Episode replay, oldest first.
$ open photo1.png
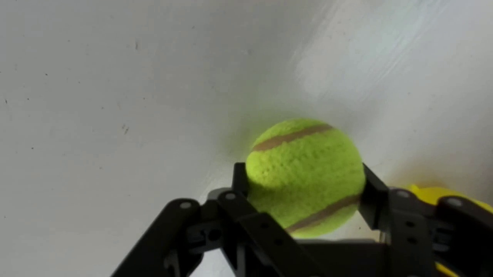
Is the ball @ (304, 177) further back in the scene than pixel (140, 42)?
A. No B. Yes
A.
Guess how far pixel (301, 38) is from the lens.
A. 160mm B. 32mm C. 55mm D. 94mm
A.
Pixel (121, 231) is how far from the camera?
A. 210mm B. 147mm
A.
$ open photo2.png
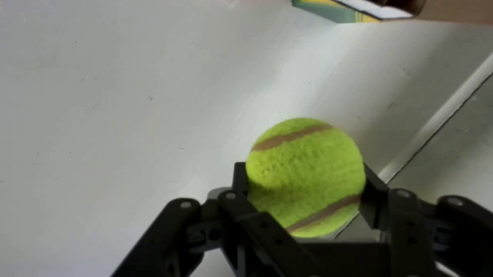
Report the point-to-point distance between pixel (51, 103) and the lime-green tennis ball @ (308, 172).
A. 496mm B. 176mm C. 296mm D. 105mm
C.
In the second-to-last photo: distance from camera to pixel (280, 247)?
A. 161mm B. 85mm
B.
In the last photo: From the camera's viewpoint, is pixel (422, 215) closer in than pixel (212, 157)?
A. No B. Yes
B.
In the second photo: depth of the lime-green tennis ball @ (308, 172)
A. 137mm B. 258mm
A.
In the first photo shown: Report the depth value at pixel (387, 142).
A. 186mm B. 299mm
A.
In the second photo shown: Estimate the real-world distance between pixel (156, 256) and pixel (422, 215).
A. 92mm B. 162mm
A.
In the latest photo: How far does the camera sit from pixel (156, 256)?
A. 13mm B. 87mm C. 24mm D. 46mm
B.
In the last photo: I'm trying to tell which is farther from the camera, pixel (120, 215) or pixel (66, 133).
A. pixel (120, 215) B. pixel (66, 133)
A.
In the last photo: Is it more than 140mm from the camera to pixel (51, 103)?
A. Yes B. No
A.
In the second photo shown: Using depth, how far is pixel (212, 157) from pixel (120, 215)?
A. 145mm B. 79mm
A.
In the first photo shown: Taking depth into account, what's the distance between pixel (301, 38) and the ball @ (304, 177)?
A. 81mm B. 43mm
A.
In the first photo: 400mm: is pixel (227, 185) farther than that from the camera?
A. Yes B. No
B.
